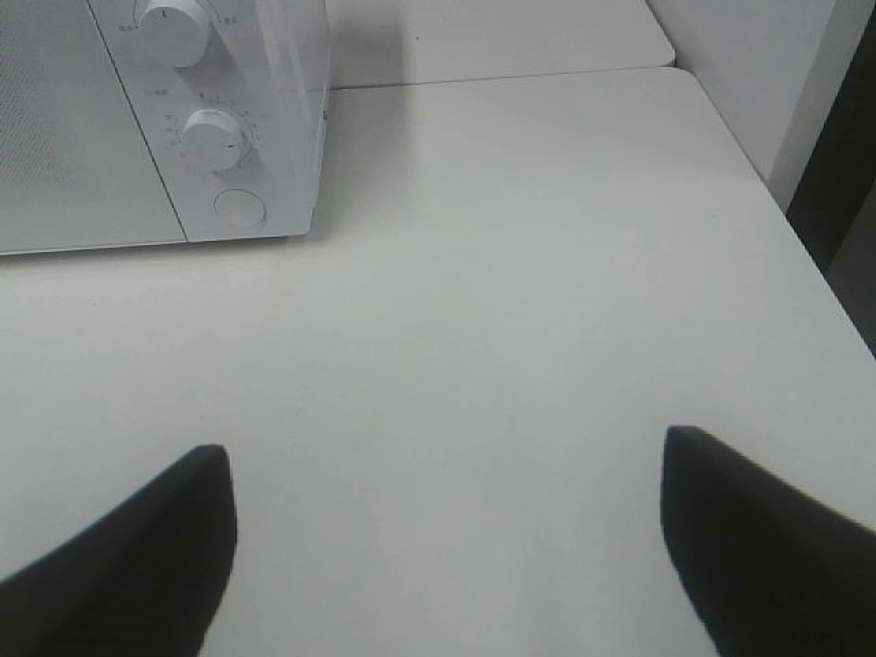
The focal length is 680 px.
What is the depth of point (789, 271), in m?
0.495
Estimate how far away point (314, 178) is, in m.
0.538
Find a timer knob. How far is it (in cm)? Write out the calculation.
Position in the image: (214, 140)
Edges: (196, 159), (233, 116)
Apparent span = sqrt((233 - 196)^2 + (159 - 116)^2) = 57 px
Physical span: about 3.7 cm
Distance = focal length * physical span / apparent span = 680 * 3.7 / 57 = 44.1 cm
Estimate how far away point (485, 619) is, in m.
0.338
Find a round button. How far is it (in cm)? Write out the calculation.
Position in the image: (238, 205)
Edges: (216, 197), (263, 218)
Apparent span = sqrt((263 - 216)^2 + (218 - 197)^2) = 51 px
Physical span: about 3.6 cm
Distance = focal length * physical span / apparent span = 680 * 3.6 / 51 = 48.0 cm
